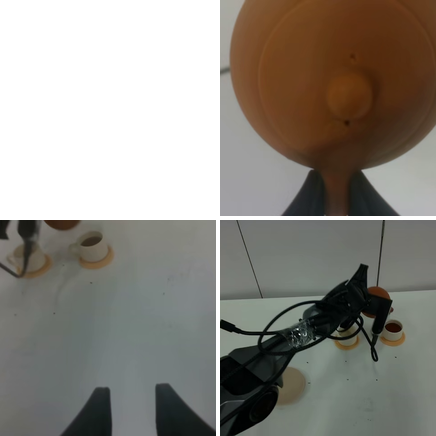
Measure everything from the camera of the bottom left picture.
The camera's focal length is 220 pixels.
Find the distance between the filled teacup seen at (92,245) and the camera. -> 0.431 metres.
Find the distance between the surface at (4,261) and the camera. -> 0.488 metres.
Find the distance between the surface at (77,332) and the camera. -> 0.353 metres.
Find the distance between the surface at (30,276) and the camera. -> 0.445 metres.
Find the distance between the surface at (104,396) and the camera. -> 0.102 metres.
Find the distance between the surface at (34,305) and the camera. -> 0.403 metres.
